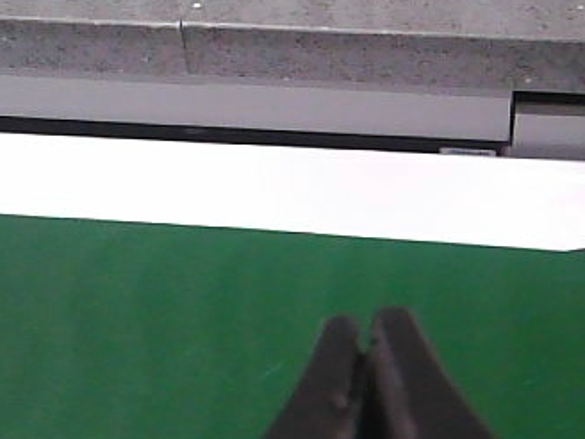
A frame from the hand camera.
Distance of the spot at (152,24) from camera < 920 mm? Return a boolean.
True
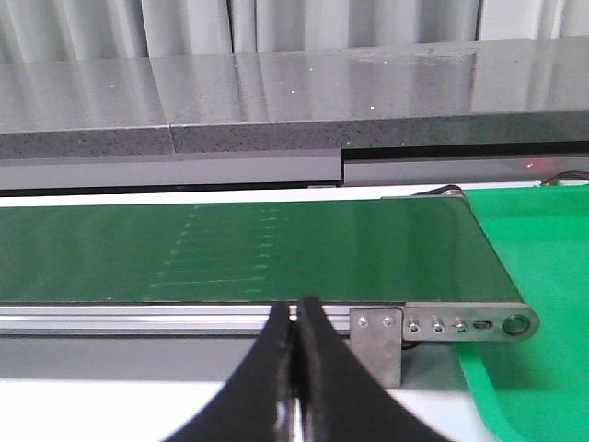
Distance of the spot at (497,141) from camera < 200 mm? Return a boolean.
False
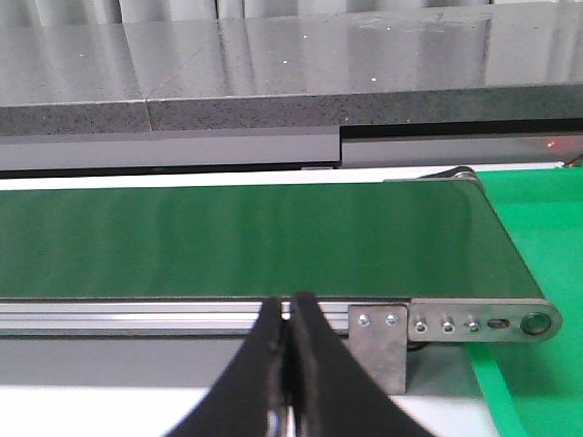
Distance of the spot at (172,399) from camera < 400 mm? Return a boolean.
True
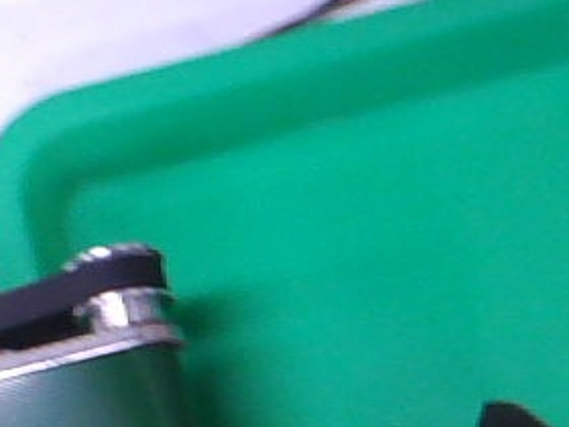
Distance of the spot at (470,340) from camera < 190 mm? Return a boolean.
False
